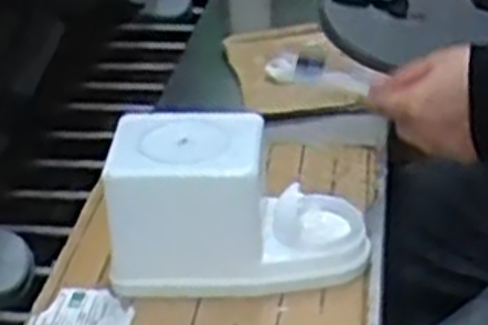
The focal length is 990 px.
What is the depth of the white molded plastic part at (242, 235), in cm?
73.6
